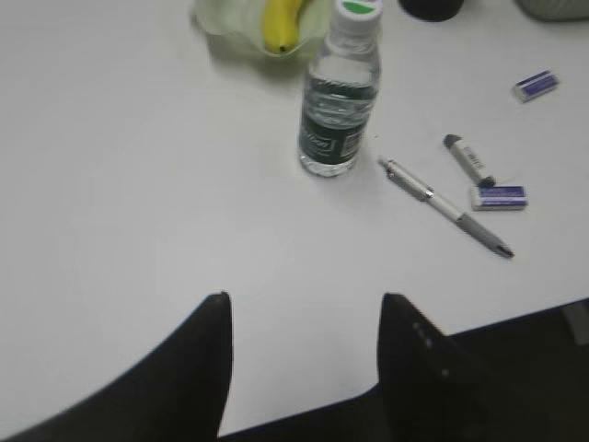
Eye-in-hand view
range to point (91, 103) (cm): 45.7
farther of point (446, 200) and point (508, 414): point (446, 200)
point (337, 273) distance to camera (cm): 38.1
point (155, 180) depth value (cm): 41.8
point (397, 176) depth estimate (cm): 41.8
